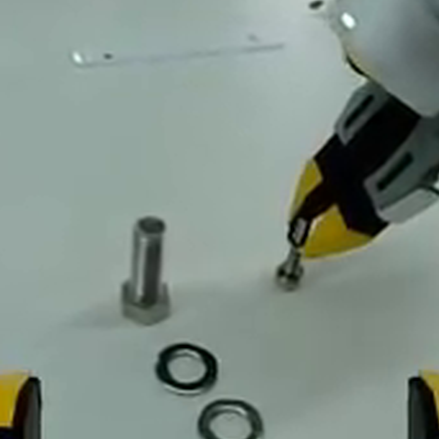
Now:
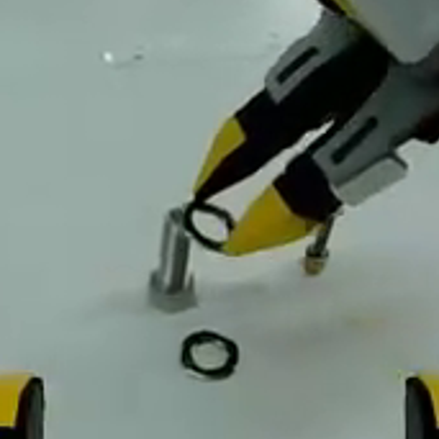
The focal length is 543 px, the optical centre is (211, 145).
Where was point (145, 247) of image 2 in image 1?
[116, 259]
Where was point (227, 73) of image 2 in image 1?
[203, 74]
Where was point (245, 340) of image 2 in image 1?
[223, 352]
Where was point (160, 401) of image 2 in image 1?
[142, 414]
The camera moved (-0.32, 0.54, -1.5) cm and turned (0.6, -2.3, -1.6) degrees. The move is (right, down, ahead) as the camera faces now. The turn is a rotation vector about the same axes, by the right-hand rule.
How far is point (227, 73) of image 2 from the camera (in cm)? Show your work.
In image 1: (203, 74)
Lens distortion: small
Corrected for the turn = (203, 74) rotated by (-0.6, 2.3, 1.6) degrees = (227, 80)
Disparity in y = 80 − 73 = 7 px, too small to triangulate
Estimated depth ≈ 66.6 cm
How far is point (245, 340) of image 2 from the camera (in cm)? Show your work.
In image 1: (223, 352)
Lens distortion: too large to triangulate
Estimated depth ≈ 32.5 cm
